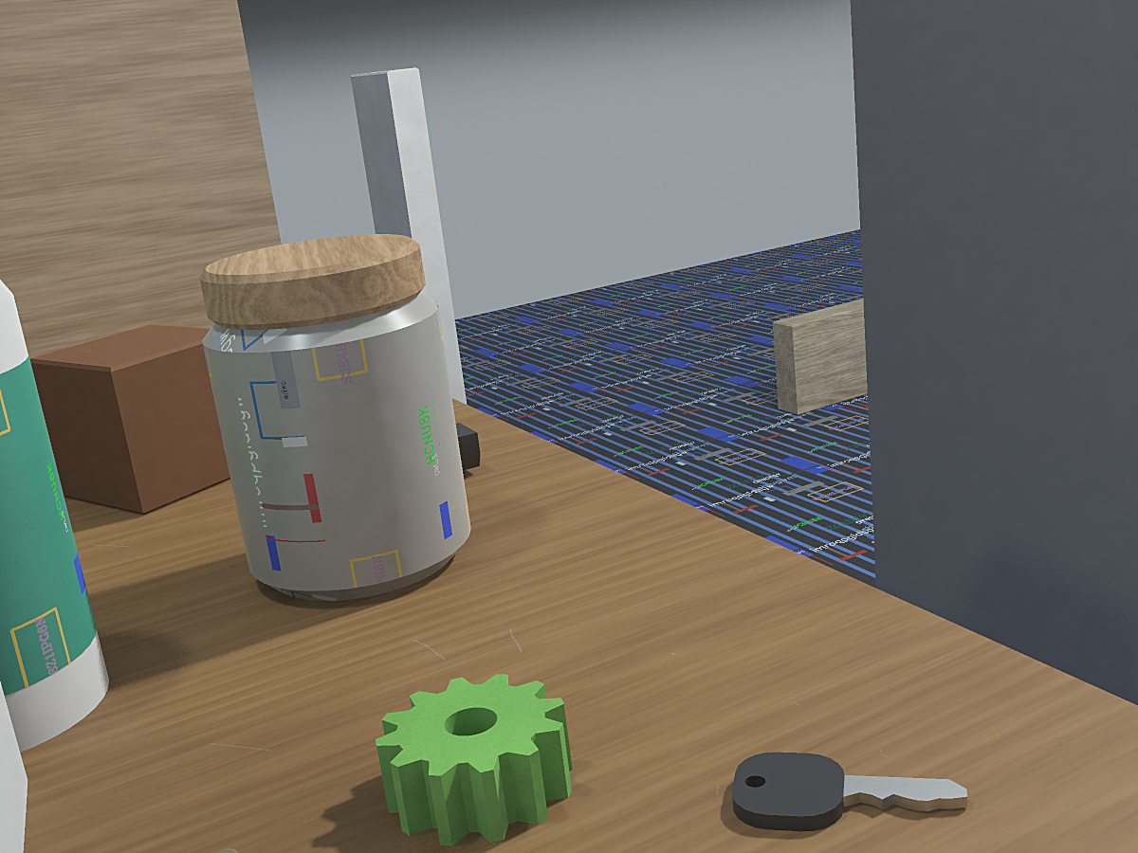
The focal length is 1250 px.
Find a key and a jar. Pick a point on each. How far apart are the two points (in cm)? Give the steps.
Key: at (825, 791), depth ≈ 23.7 cm
Jar: at (336, 415), depth ≈ 33.4 cm
Offset in the image plane ≈ 13.3 cm
Depth offset = 33.4 − 23.7 = 9.7 cm
Straight-line distance = √(offset in the image plane² + depth offset²) = √(13.3² + 9.7²) = 16.5 cm
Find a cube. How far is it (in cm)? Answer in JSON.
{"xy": [133, 418], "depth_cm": 43.8}
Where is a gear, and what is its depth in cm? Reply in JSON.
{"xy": [479, 766], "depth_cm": 23.7}
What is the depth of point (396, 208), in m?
2.525
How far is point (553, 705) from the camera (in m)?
0.255
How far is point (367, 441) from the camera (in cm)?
33.8
